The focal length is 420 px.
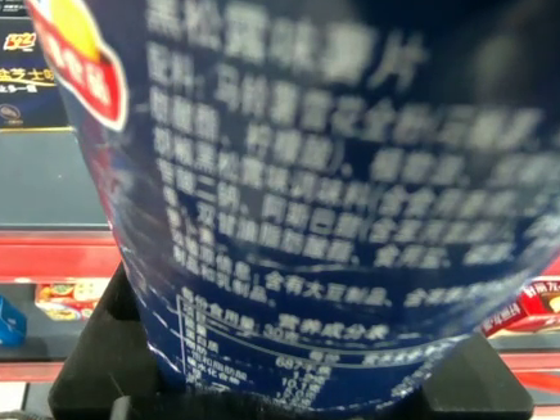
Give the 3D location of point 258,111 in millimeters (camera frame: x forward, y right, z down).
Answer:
(35, -2, -8)

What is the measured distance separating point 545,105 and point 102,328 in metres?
0.075

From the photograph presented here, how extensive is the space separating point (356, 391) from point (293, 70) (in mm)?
50

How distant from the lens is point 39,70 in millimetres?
278

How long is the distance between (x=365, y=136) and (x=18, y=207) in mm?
324

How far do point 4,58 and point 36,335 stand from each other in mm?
498

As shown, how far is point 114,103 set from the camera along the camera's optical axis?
0.128ft

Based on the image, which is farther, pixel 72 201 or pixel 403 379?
pixel 72 201

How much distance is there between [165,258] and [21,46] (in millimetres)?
286

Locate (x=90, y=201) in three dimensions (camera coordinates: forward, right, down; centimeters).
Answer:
(30.5, -14.2, -0.7)

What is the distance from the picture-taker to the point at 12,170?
1.005 feet

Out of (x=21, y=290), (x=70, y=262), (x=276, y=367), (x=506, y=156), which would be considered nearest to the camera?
(x=506, y=156)

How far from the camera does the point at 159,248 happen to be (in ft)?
0.164

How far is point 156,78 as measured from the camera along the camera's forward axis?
1.40 inches

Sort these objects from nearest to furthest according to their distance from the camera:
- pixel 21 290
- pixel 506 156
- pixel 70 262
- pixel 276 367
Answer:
pixel 506 156 < pixel 276 367 < pixel 70 262 < pixel 21 290

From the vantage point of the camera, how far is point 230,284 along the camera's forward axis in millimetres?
49

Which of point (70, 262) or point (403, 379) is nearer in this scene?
point (403, 379)

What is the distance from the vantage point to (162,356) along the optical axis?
0.228ft

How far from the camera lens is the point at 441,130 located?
0.035 metres

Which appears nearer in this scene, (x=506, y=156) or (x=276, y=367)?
(x=506, y=156)

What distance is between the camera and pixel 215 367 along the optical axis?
0.063 metres

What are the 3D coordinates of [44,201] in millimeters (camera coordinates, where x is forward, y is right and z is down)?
(297, -175, -7)
